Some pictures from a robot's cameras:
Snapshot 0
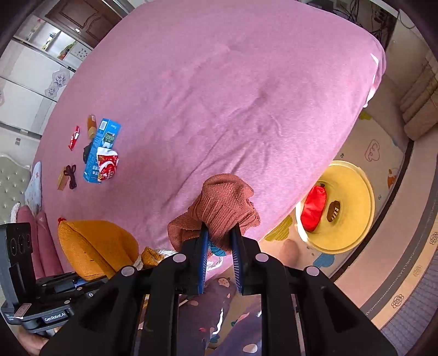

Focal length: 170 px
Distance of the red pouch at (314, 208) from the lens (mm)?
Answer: 611
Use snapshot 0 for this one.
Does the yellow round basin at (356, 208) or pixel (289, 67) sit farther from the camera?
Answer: yellow round basin at (356, 208)
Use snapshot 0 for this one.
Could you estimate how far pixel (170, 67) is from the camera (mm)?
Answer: 353
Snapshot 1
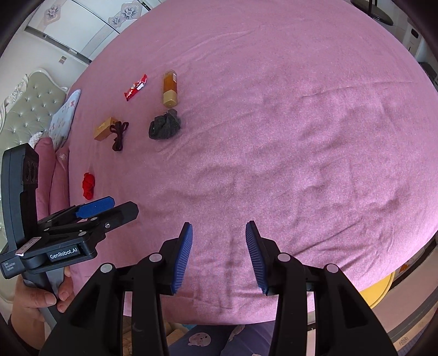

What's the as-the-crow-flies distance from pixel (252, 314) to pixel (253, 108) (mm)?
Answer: 376
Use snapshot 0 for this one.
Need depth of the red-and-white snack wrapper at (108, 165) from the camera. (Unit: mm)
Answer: 338
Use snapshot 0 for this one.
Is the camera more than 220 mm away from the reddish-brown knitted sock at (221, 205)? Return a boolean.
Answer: False
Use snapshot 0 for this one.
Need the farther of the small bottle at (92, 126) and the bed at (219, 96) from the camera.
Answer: small bottle
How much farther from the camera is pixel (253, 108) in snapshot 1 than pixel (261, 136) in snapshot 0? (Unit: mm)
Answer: 43
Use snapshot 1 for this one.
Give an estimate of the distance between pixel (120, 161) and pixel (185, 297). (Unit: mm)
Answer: 405
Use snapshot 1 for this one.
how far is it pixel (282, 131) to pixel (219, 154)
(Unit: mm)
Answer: 120
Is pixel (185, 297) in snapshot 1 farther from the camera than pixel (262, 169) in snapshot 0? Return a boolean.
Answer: True
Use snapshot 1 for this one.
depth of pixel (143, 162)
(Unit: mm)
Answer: 389
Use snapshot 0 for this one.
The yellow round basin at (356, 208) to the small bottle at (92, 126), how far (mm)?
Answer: 978
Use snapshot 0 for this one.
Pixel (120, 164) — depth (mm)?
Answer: 363
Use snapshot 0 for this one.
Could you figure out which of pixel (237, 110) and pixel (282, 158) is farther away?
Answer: pixel (237, 110)
